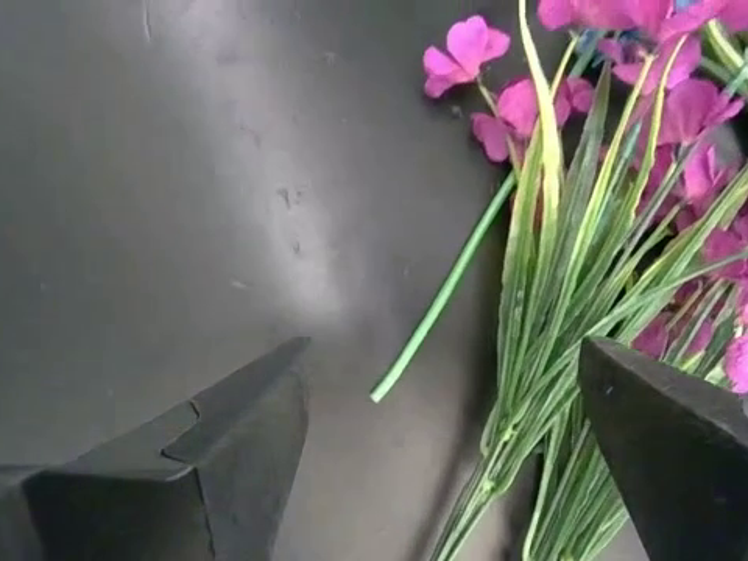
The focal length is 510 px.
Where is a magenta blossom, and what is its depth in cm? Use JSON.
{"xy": [479, 44], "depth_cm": 19.1}
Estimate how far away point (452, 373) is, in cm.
20.4
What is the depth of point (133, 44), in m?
0.209
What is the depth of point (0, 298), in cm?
20.4
